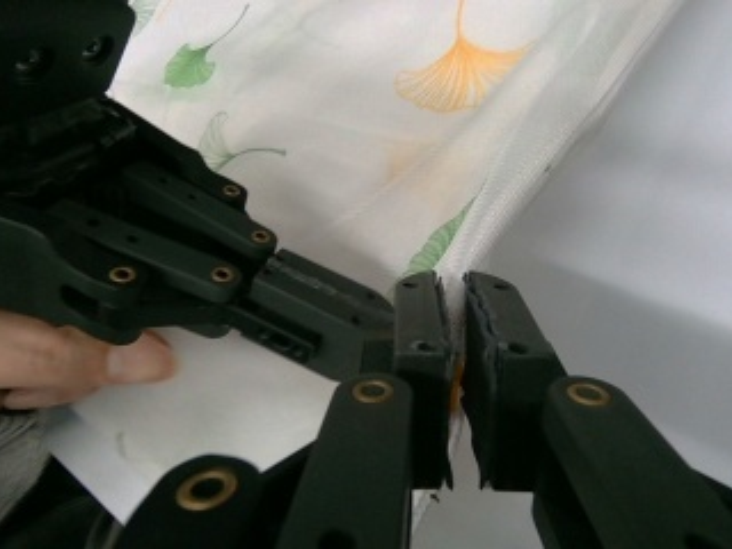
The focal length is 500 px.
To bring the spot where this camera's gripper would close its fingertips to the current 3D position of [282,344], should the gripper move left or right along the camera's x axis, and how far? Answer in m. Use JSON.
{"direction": "left", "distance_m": 0.041}

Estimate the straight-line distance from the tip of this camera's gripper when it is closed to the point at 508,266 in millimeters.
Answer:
59

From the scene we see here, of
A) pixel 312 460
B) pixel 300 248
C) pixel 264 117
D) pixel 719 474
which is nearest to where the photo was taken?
pixel 312 460

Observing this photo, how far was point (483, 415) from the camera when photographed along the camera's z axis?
7.6 cm

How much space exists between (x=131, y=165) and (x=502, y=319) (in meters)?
0.132

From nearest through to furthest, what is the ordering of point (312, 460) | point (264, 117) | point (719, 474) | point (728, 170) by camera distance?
point (312, 460)
point (719, 474)
point (728, 170)
point (264, 117)

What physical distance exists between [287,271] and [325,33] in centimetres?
14.7

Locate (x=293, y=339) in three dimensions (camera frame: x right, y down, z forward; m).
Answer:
(-0.020, 0.019, 0.143)

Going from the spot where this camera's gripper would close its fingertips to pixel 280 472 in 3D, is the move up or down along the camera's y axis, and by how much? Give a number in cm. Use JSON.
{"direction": "down", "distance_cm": 1.8}

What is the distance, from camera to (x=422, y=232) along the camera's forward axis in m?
0.180

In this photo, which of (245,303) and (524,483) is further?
(245,303)

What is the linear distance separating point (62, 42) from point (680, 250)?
0.184 m

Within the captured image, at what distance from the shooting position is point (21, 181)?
13.4 centimetres

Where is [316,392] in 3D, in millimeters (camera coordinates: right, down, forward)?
(-17, 42, 178)

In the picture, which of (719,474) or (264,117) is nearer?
(719,474)

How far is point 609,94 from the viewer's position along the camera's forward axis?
0.524 feet

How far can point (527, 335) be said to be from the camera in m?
0.078

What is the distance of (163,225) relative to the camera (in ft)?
0.538

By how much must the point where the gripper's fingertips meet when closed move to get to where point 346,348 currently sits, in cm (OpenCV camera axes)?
(-2.2, 1.4, 2.3)

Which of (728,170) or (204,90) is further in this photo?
(204,90)

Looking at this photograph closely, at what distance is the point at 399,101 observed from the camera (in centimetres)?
20.6

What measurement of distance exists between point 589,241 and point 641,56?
0.068m

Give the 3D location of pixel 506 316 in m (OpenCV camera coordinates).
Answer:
(0.024, 0.007, 0.084)

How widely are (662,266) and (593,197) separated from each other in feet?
0.100

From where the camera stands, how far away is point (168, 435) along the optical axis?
0.663ft

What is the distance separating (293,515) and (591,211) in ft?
0.458

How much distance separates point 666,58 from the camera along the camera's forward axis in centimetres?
16.1
